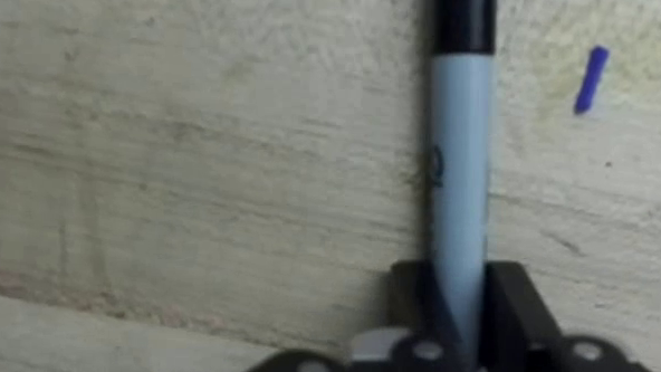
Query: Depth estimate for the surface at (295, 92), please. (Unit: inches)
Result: I'd say 6.7 in.
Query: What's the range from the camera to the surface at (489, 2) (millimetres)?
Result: Around 162 mm.
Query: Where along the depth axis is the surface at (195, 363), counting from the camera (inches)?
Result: Approximately 6.8 in.
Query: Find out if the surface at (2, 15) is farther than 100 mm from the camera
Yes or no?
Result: yes
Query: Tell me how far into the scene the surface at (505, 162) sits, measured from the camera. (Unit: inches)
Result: About 6.8 in.
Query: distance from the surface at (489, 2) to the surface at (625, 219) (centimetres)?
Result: roughly 5.5 cm
